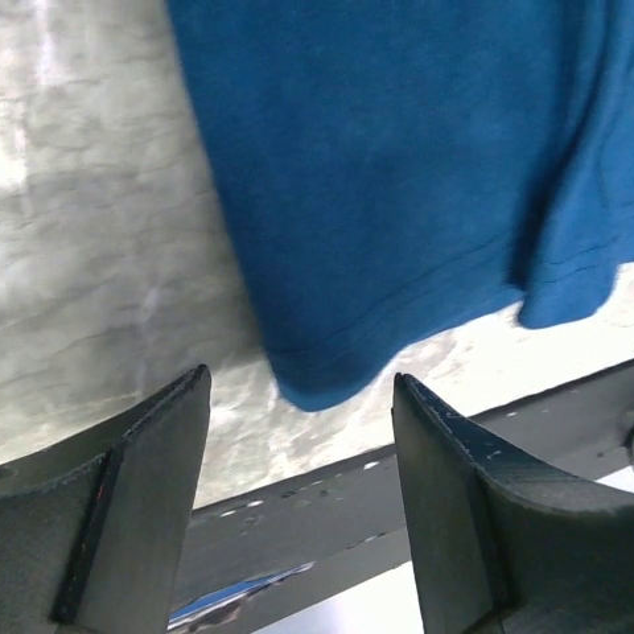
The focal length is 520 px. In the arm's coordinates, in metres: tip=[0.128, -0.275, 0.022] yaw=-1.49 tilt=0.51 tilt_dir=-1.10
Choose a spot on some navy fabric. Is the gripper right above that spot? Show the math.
Navy fabric: pixel (429, 164)
Spot straight below the gripper: (289, 365)
Offset right in the picture ≈ 0.043 m
Offset up in the picture ≈ 0.054 m
Picture right, in the arm's axes = (cos(yaw), sin(yaw)) = (cos(-1.49), sin(-1.49)) = (0.081, -0.997)
Picture up, in the arm's axes = (-sin(yaw), cos(yaw)) = (0.997, 0.081)
Move = offset right × picture right + offset up × picture up = 0.043 × (0.081, -0.997) + 0.054 × (0.997, 0.081) = (0.057, -0.038) m
Target = tip + move = (0.128, -0.275) + (0.057, -0.038) = (0.185, -0.313) m
Length of the move = √(0.057² + (-0.038)²) = 0.069 m
Lined up (within 0.02 m)? 0.069 ≥ 0.02, so no
